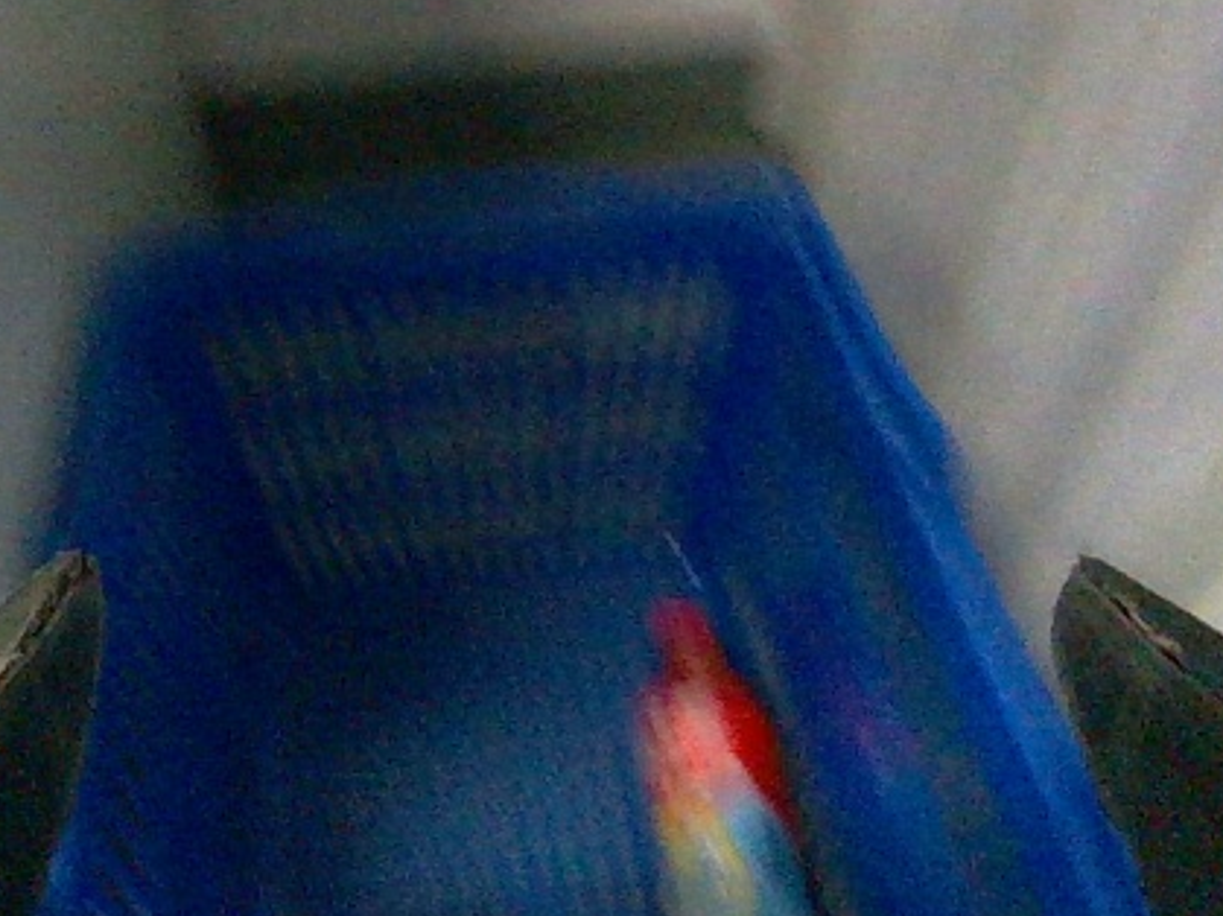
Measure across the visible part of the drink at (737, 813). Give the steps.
Real size ≈ 6.5 cm
Endpoints: (654, 831), (791, 803)
Size in the image = √((791 − 654)² + (831 − 803)²) = 140 px
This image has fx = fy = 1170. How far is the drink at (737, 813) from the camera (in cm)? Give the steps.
Distance from the camera = focal length × real size / size in the image = 1170 × 6.5 / 140 = 54.3 cm
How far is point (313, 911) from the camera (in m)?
0.540
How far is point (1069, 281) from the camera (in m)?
0.478
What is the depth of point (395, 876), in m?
0.550
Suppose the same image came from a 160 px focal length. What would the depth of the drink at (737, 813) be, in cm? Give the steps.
Distance from the camera = focal length × real size / size in the image = 160 × 6.5 / 140 = 7.4 cm
